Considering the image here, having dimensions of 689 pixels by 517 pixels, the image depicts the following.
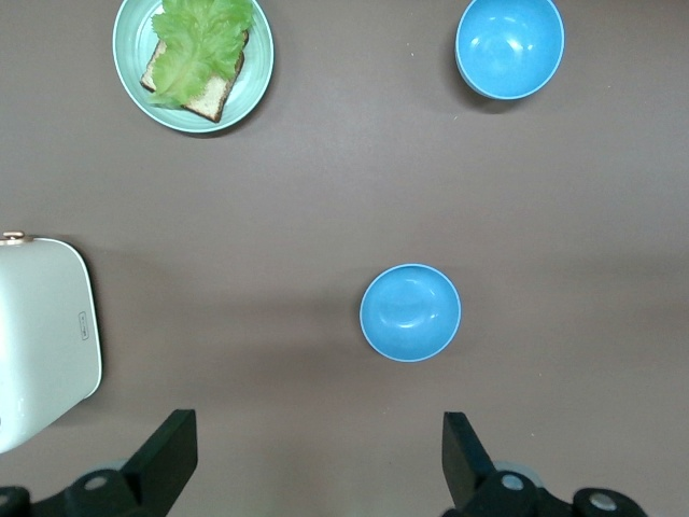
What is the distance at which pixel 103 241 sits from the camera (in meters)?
0.578

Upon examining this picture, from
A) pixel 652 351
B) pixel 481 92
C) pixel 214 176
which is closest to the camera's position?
pixel 481 92

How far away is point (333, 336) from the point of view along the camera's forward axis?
1.998 feet

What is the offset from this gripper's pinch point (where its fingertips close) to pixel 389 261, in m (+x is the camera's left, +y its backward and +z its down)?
(-0.069, -0.430, -0.065)

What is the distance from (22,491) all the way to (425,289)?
1.712 ft

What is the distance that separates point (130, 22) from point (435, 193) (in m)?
0.455

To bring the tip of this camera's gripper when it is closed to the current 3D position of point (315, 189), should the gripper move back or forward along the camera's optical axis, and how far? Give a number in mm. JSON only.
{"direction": "forward", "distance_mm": 412}

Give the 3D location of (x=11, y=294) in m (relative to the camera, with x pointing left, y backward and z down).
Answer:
(0.357, -0.438, 0.033)

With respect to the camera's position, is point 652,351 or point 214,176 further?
point 652,351

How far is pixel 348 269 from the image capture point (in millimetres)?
595

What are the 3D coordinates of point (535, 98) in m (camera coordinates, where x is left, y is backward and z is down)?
(-0.257, -0.567, -0.225)

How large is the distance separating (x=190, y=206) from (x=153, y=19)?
23.0 centimetres

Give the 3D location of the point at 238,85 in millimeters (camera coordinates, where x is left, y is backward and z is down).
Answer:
(145, -552, -236)

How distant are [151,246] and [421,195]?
38.4cm

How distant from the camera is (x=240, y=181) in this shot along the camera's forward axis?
57.2 centimetres

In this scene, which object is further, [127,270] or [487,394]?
[487,394]

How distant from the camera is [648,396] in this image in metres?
0.639

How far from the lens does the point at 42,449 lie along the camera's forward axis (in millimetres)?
622

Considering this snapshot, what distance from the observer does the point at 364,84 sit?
0.558 metres

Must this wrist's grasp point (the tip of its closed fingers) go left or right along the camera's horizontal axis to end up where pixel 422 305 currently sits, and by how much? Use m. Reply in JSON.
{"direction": "right", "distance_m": 0.116}

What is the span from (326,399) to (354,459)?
109 mm

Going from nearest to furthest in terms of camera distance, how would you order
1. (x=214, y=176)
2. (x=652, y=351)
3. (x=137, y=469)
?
(x=137, y=469), (x=214, y=176), (x=652, y=351)

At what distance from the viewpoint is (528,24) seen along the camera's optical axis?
539 millimetres

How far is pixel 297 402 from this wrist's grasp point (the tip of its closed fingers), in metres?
0.486

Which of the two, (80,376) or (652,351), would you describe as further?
(652,351)

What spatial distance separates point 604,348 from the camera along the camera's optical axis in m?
0.625

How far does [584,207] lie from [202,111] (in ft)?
1.781
